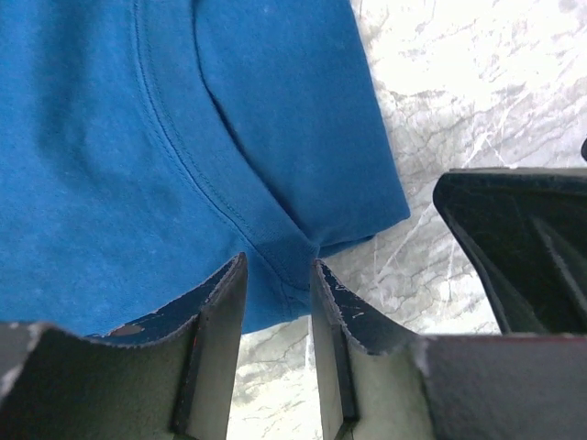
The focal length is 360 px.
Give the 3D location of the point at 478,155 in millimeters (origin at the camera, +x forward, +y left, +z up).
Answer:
(180, -94, 34)

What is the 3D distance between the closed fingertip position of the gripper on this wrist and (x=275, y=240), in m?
0.014

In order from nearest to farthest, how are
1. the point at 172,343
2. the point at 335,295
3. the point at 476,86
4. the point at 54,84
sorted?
the point at 172,343 < the point at 335,295 < the point at 54,84 < the point at 476,86

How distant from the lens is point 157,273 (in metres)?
0.161

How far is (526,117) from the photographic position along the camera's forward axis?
17.8 cm

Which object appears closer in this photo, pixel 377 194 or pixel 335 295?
pixel 335 295

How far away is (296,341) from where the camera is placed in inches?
7.56

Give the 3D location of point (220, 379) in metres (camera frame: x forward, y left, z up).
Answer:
(0.100, 0.020, -0.044)

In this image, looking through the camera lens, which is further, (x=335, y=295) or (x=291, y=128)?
(x=291, y=128)

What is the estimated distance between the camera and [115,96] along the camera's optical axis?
0.143m

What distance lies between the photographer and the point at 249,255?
0.162 m

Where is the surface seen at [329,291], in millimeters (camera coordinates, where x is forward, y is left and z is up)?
(104, -11, -20)

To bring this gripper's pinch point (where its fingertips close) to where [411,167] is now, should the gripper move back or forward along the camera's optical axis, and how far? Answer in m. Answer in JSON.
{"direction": "forward", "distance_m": 0.030}

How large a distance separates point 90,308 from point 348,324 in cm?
13.1

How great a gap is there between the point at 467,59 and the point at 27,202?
0.205 m

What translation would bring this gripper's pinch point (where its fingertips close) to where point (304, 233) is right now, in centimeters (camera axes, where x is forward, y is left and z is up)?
(1.3, -1.1, 1.3)

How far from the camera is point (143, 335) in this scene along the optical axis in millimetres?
68

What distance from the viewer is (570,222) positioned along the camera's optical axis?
0.243 feet

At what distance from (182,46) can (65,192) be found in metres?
0.076

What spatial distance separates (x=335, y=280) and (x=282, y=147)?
0.217ft

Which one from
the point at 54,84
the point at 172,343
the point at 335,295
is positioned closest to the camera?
the point at 172,343

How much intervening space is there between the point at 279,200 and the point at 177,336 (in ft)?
0.323

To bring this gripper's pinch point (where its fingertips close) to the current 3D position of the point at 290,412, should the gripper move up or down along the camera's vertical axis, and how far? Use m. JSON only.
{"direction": "down", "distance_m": 0.089}

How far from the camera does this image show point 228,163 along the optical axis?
5.97 inches

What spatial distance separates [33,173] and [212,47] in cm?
8.6

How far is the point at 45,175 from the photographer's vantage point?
0.139 metres
